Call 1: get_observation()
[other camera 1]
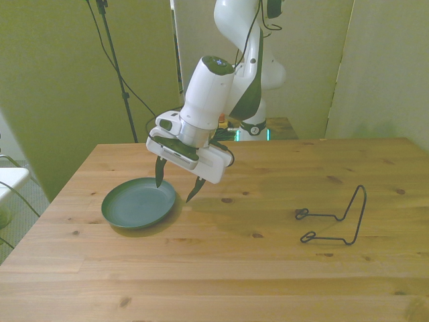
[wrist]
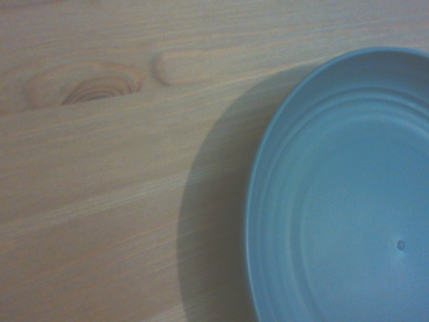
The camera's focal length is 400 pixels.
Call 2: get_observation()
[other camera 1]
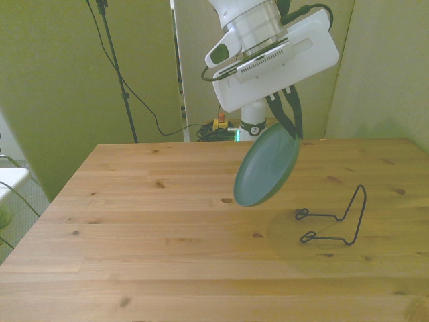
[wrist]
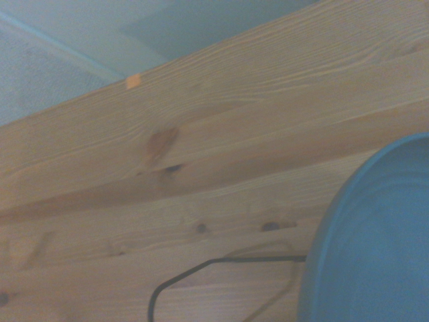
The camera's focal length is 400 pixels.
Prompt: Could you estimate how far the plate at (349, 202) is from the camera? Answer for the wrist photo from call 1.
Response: 199 mm

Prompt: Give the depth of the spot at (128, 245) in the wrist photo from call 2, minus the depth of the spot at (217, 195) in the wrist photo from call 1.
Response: 308 mm

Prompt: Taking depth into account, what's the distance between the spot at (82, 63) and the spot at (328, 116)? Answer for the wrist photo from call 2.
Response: 679 mm

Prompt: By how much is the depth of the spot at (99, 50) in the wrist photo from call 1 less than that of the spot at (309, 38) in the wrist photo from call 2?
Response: 247 mm

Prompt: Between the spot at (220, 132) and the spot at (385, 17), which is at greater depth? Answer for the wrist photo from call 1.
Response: The spot at (385, 17)

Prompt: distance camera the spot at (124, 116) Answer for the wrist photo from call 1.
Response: 175 mm

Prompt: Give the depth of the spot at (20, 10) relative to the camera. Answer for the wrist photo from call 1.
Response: 169 mm

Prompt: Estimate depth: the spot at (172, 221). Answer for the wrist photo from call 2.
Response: 468 mm

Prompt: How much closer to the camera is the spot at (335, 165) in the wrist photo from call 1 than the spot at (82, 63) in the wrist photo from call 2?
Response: 717 mm

